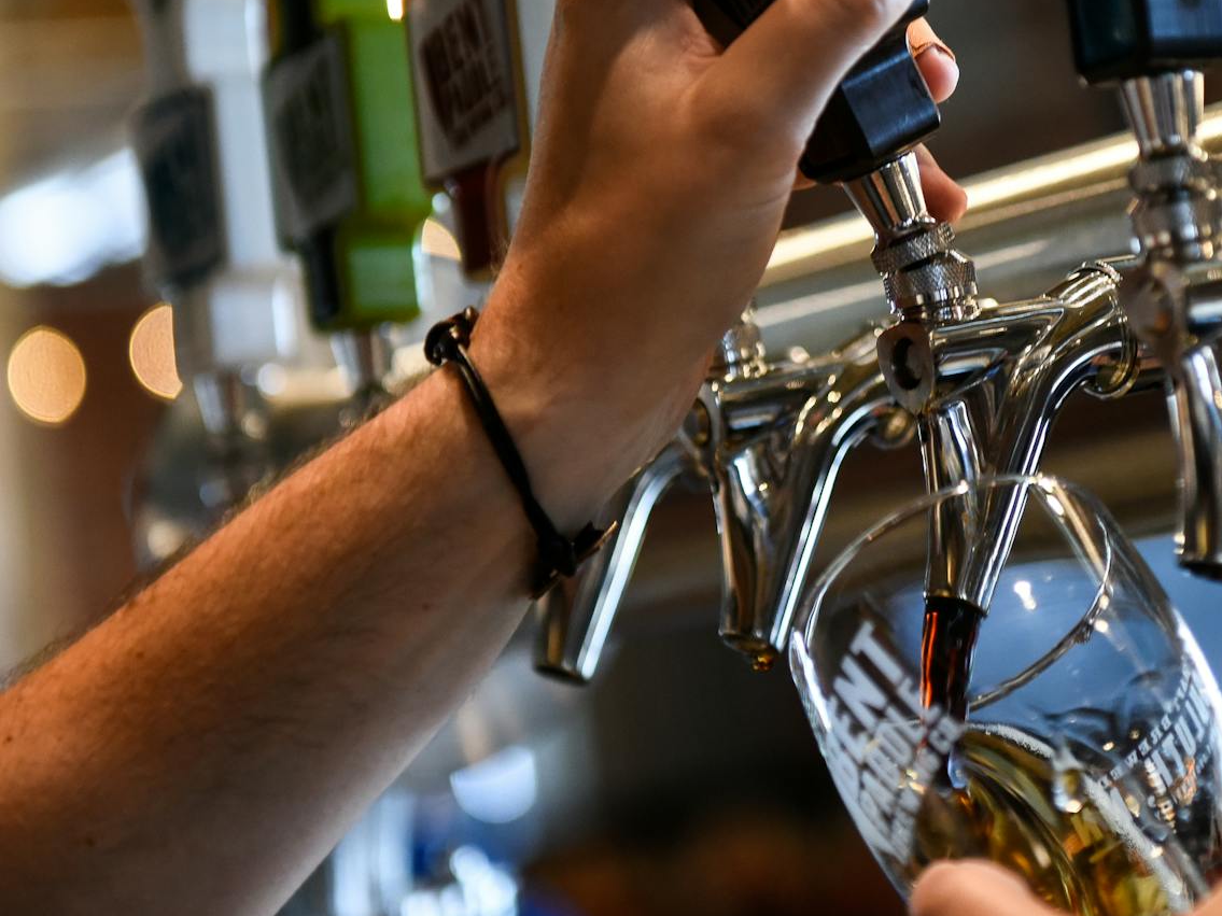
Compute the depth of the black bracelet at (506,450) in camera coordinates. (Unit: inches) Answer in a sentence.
The photo places the black bracelet at (506,450) at a depth of 31.3 inches.
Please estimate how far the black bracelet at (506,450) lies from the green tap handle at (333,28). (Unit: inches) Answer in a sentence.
The distance of the black bracelet at (506,450) from the green tap handle at (333,28) is about 9.9 inches.
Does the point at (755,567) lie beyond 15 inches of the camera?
yes
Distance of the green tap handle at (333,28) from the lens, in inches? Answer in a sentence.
In camera coordinates, the green tap handle at (333,28) has a depth of 39.6 inches.
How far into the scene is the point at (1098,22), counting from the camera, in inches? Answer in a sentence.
The camera is separated from the point at (1098,22) by 25.8 inches.
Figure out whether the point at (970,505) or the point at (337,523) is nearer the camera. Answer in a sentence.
Between the point at (337,523) and the point at (970,505), the one closer to the camera is the point at (970,505).
